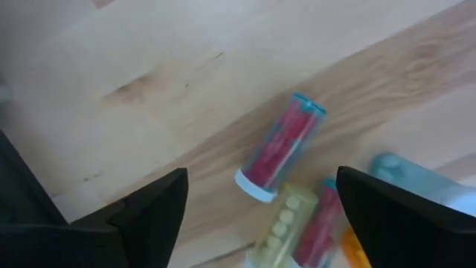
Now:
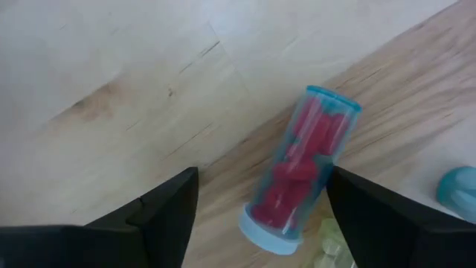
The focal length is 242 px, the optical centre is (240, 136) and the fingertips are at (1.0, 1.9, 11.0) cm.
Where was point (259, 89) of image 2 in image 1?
[250, 86]
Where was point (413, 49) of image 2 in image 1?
[356, 67]
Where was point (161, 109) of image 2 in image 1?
[178, 96]
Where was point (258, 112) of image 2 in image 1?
[249, 102]
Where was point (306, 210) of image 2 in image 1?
[281, 175]
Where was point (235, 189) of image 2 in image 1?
[228, 155]
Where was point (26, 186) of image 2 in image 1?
[80, 145]
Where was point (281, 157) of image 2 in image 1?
[269, 140]
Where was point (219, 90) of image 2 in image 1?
[221, 85]
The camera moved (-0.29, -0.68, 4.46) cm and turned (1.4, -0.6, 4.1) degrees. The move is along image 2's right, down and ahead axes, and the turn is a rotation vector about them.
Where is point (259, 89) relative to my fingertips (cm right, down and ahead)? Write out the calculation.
Same point in image 1: (250, 86)
Lens distortion: small, but the parallax is too slight for a reliable depth
Estimated depth ≈ 10.1 cm
Right of the camera = (x − centre x) × depth / focal length = (259 − 240) × 10.1 / 242 = 0.8 cm
Down from the camera = (y − centre y) × depth / focal length = (89 − 136) × 10.1 / 242 = -2.0 cm
From the fingertips = (right, down, depth) − fingertips = (0.8, -2.0, 10.1) − (1.0, 1.9, 11.0) = (-0.2, -3.9, -0.9) cm
Would closing now pinch that exact spot? no
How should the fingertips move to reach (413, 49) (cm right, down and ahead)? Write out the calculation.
Same point in image 1: (356, 67)
Lens distortion: small
With the camera's turn undone = (356, 67) rotated by (-1.4, 0.6, -4.1) degrees = (353, 65)
Parallax in x = 353 − 413 = -60 px
Pixels from centre = 353 − 240 = 113 px
Depth = (focal length × move right − pixels from centre × move ahead) / parallax = (242 × (-0.29) − 113 × 4.46) / (-60) = (-70.18 − 503.98) / (-60) = -574.16 / (-60) = 9.6 cm
Right of the camera ≈ 7.0 cm
Down from the camera ≈ -3.5 cm
From the fingertips = (right, down, depth) − fingertips = (7.0, -3.5, 9.6) − (1.0, 1.9, 11.0) = (6.0, -5.4, -1.4) cm
Would closing now pinch that exact spot? no
